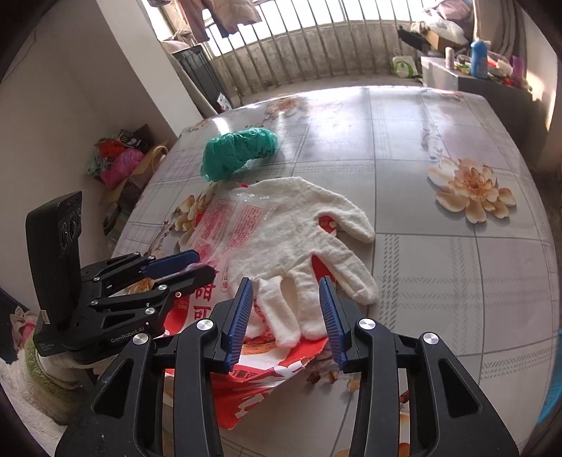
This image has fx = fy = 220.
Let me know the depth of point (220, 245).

222 mm

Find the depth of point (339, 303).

92 mm

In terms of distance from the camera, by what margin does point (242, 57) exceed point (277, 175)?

1338 mm

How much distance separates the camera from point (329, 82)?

1569 mm

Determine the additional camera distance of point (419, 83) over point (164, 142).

239 mm

